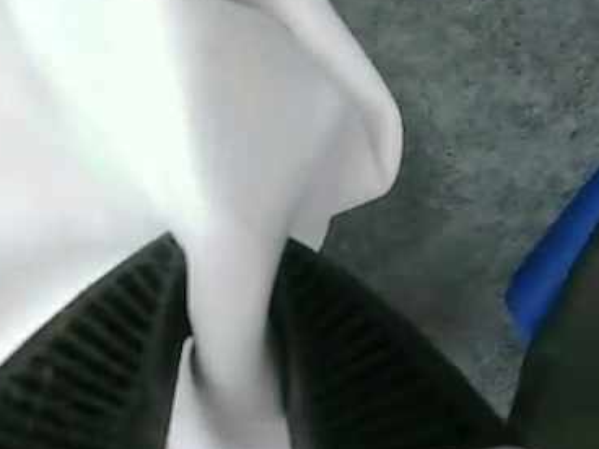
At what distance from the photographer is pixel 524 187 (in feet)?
0.67

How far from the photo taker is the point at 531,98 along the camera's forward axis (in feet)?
0.64

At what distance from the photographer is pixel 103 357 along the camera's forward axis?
0.329ft

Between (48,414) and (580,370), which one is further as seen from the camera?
(580,370)

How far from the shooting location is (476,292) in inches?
8.69

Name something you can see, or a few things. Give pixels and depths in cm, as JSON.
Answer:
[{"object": "white shirt", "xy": [8, 44], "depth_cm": 16.6}]

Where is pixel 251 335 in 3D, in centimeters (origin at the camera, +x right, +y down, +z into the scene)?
(-0.8, 1.9, 12.8)

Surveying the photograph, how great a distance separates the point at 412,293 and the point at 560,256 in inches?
1.74

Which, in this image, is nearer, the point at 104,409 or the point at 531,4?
the point at 104,409

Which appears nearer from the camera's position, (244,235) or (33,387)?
(33,387)

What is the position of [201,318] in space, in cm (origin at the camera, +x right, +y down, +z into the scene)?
(-1.7, 1.6, 12.8)

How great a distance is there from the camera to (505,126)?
0.647 feet

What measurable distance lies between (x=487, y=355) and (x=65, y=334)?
15.8 centimetres

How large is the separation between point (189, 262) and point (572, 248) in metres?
0.11

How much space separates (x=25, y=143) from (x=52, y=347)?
8.9 cm

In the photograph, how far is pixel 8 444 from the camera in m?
0.09

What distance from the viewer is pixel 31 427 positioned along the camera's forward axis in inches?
3.48

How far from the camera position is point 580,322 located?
0.19 m
